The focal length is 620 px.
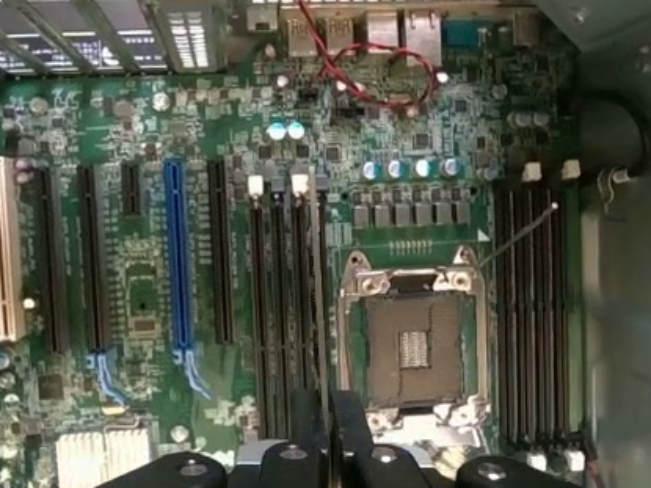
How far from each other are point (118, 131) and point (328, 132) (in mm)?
104

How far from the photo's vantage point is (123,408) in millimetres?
302

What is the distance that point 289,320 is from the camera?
1.022ft

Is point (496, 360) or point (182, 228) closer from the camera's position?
point (182, 228)

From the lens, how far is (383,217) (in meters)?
0.310

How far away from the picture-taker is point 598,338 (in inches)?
12.96

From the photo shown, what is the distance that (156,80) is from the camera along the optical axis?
297 mm

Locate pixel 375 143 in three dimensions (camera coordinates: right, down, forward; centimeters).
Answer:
(2.5, -5.1, 31.5)

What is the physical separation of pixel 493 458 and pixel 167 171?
22.1 cm

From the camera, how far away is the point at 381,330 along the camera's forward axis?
0.320 m

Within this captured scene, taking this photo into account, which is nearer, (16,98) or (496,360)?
(16,98)

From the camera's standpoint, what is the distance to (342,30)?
0.964 ft

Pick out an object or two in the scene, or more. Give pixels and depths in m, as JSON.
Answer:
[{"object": "processor socket", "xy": [411, 345], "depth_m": 0.322}]

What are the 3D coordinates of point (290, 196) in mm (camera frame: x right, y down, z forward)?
(-17, -23, 306)

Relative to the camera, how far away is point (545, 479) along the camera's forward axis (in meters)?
0.103

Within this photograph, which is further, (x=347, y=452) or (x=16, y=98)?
(x=16, y=98)

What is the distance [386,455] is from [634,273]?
0.756 ft

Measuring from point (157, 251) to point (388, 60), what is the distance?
0.149 m
